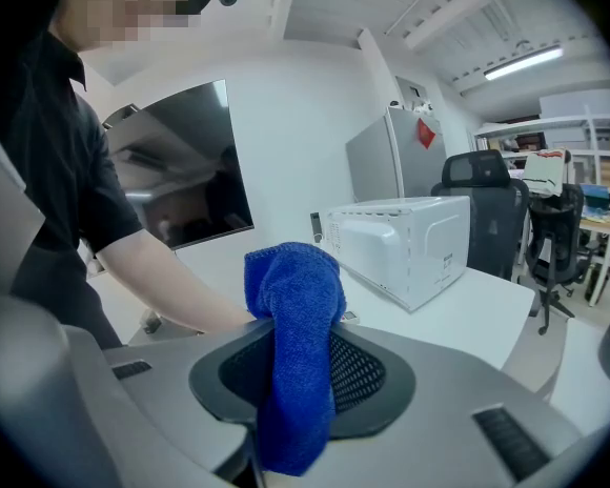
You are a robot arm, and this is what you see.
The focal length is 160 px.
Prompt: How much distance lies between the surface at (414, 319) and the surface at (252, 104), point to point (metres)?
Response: 1.546 metres

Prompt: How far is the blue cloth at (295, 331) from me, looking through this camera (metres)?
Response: 0.090 metres

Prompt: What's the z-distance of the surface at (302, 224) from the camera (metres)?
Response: 1.228 metres

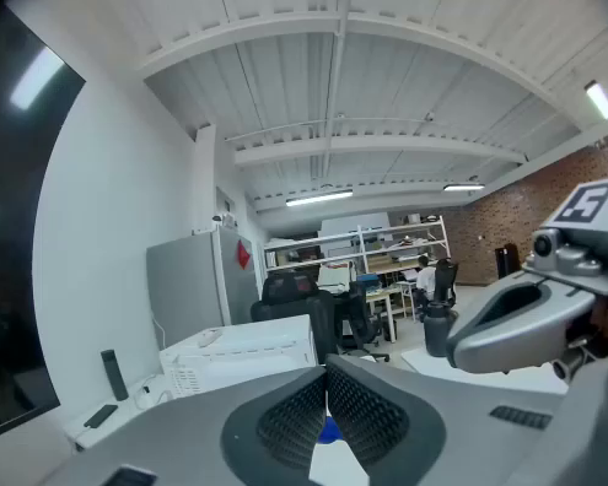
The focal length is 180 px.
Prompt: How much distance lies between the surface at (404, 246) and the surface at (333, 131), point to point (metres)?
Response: 2.615 metres

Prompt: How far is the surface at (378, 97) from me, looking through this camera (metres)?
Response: 1.674 metres

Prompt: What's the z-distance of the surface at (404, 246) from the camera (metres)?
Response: 3.521 metres

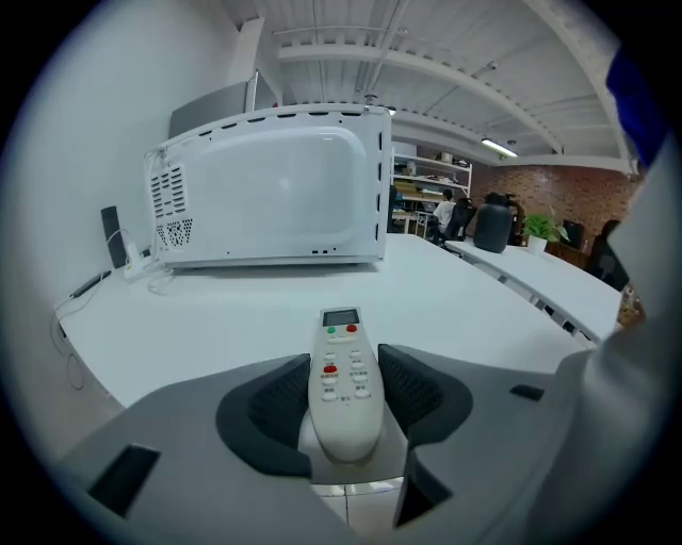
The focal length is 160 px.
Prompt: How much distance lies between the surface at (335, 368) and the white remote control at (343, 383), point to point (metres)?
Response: 0.012 metres

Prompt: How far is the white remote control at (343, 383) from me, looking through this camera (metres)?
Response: 0.078 metres

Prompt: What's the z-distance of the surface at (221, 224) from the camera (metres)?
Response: 0.209 metres

